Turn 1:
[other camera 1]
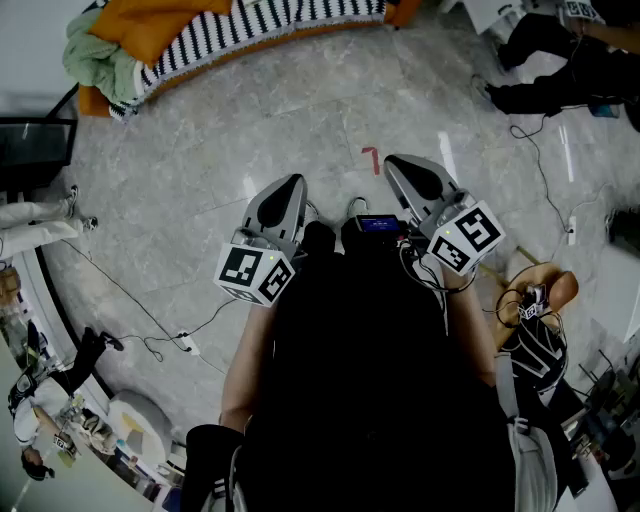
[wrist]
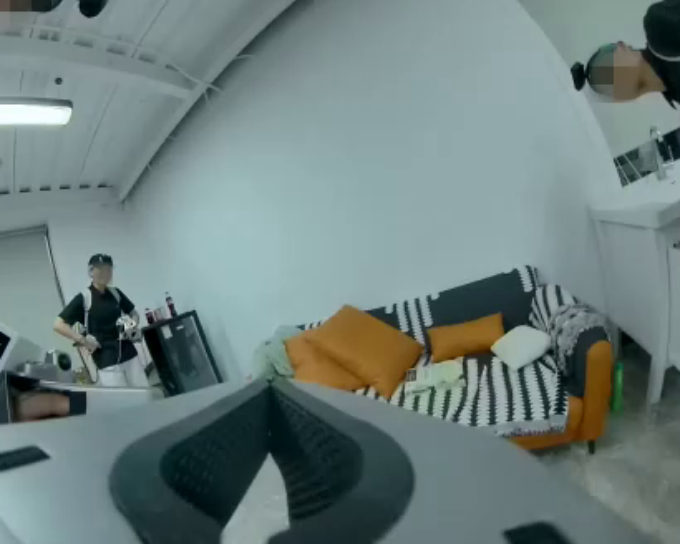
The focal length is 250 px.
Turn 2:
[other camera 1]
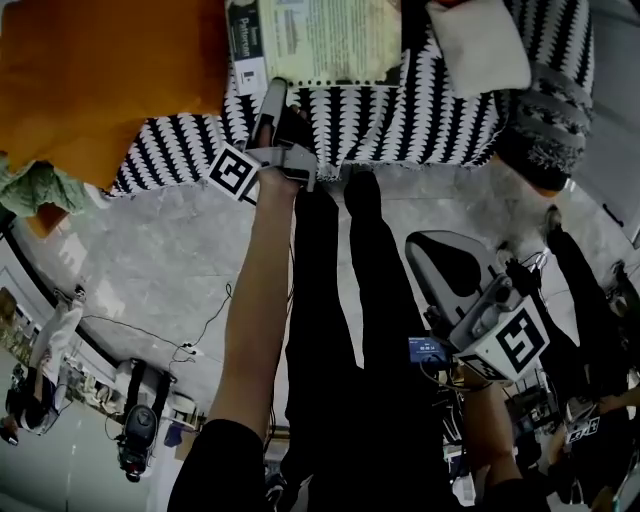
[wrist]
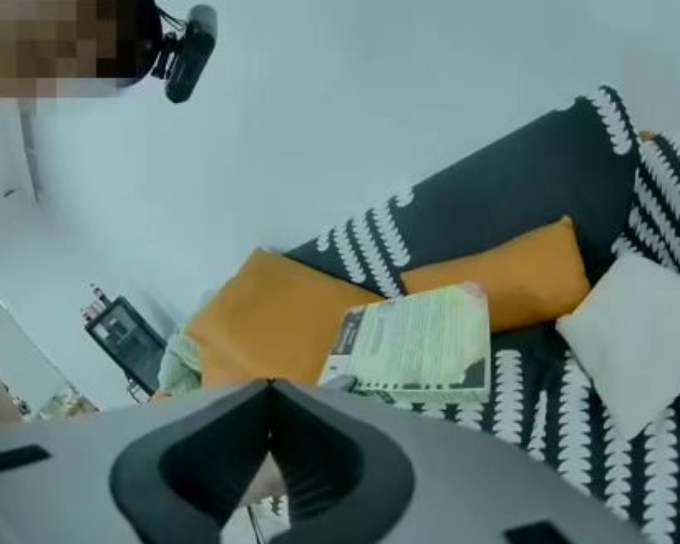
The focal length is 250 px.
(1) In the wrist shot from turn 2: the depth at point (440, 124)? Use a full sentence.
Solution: By my estimate, point (440, 124) is 49 cm from the camera.
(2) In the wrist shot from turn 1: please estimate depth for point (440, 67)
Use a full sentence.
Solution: The camera is separated from point (440, 67) by 112 cm.
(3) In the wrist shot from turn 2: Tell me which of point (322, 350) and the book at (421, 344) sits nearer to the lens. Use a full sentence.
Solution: Of the book at (421, 344) and point (322, 350), the one nearer the lens is the book at (421, 344).
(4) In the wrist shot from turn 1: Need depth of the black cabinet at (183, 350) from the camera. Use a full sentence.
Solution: From the lens, the black cabinet at (183, 350) is about 187 cm away.
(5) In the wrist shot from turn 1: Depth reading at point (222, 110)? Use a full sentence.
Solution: The camera sees point (222, 110) at a depth of 170 cm.
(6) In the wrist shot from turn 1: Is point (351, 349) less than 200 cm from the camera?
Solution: yes
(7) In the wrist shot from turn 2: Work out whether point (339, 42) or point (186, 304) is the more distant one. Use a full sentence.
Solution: Depth comparison of point (339, 42) and point (186, 304): the farther is point (186, 304).
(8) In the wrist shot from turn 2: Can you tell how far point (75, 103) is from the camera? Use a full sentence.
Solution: The z-distance from the camera to point (75, 103) is 67 cm.
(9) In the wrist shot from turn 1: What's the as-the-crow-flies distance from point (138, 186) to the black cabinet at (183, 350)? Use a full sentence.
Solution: Point (138, 186) and the black cabinet at (183, 350) are 229 cm apart.
